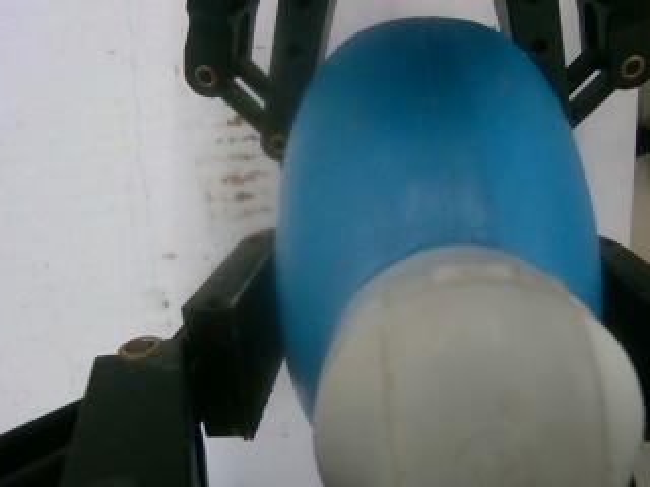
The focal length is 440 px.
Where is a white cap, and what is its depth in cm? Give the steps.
Position in the image: (478, 386)
Endpoints: (326, 366), (630, 366)
Size in pixels = 630 - 326 = 304 px
Physical size ≈ 3.9 cm
Depth = focal length × physical size / size in pixels = 440 × 3.9 / 304 = 5.6 cm
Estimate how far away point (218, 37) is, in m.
0.10
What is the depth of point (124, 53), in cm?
25.9
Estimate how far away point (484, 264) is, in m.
0.06
